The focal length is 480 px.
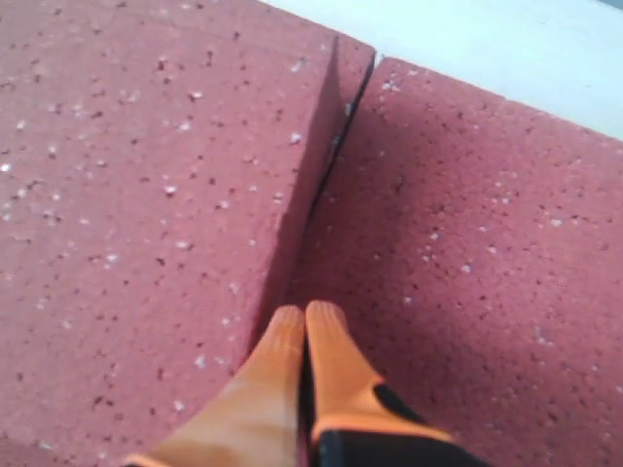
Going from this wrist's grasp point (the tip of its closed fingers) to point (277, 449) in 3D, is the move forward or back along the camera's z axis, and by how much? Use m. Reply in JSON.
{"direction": "back", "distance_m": 0.058}

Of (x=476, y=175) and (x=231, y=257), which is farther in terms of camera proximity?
(x=476, y=175)

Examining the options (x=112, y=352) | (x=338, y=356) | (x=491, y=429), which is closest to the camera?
(x=338, y=356)

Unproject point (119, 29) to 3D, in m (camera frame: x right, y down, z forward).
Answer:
(-0.048, -0.046, 0.122)

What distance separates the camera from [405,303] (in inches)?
6.35

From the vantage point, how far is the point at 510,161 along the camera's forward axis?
0.163 m

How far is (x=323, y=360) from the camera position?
0.292ft

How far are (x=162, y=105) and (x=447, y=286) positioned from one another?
0.105 m

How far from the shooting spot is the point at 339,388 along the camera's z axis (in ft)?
0.261

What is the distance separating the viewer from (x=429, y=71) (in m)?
0.169

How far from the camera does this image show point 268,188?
116 mm

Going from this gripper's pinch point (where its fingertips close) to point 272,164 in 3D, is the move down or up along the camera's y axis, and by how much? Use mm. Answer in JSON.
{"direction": "up", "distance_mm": 44}

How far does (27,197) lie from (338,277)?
0.094 m

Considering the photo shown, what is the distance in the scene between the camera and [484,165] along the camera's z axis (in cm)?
16.4

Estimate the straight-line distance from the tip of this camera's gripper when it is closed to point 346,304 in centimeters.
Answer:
4.4

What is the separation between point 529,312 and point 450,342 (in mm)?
27

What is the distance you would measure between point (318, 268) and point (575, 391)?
9.0 cm

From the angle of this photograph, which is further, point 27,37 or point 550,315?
point 550,315

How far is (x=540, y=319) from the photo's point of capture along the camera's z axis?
157mm

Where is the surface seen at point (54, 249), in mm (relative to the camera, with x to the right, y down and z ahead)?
(-62, 9, 118)

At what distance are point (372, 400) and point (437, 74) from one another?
12.6 cm

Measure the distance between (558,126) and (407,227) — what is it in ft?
0.199

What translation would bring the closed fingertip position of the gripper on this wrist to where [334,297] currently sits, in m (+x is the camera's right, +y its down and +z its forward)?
(0.009, -0.003, 0.043)

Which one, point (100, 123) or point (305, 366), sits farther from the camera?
point (100, 123)

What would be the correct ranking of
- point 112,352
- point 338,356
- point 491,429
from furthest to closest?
point 491,429 → point 112,352 → point 338,356

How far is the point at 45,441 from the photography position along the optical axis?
0.372 feet

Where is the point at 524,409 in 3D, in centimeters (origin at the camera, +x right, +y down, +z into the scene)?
(6.8, 6.3, 15.5)
